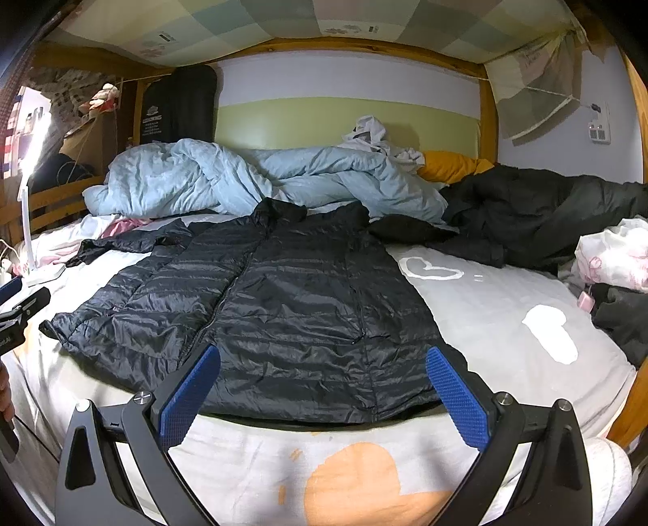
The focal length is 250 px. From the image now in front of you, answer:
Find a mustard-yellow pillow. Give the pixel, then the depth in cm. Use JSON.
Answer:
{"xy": [450, 166], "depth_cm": 93.9}

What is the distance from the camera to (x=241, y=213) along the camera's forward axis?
2.728 feet

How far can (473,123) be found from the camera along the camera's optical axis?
1004mm

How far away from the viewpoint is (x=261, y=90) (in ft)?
3.287

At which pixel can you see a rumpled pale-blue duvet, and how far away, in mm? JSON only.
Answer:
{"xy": [227, 182], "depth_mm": 815}

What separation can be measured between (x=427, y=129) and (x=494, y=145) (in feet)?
1.318

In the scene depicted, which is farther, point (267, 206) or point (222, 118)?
point (222, 118)

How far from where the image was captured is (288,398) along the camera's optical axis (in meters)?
0.187

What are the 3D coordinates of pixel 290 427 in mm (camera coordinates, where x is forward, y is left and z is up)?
(183, 28, -133)

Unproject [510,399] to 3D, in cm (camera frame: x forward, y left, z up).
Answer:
(5.7, -6.2, -4.2)

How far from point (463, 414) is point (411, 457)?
13.1 centimetres

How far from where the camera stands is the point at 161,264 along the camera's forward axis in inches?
16.91

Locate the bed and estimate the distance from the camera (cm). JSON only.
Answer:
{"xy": [506, 308], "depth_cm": 31.2}

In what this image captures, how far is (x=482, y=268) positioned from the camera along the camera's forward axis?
1.501ft

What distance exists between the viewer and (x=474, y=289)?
37.4 cm

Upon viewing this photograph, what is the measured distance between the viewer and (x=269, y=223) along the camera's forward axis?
0.704 m

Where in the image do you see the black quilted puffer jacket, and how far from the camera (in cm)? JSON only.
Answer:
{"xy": [284, 300], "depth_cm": 31.4}

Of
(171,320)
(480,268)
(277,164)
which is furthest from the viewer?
(277,164)

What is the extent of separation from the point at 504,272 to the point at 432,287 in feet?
0.706

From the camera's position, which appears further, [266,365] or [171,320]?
[171,320]

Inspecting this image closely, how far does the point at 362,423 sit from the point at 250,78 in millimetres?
1450
